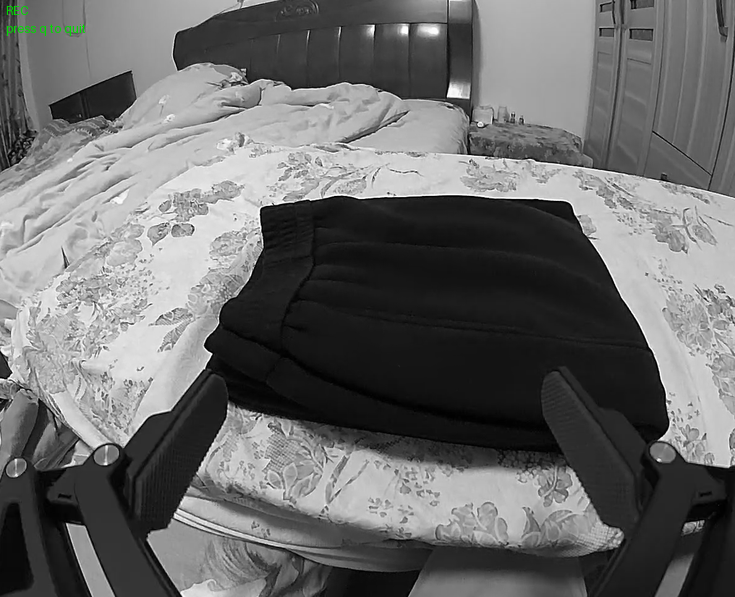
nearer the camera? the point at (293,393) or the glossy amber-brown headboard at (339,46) the point at (293,393)
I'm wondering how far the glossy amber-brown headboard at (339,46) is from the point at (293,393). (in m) 1.881 m
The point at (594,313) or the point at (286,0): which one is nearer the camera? the point at (594,313)
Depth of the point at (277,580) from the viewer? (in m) 0.254 m
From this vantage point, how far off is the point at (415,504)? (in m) 0.202 m
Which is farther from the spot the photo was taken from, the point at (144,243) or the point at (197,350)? the point at (144,243)
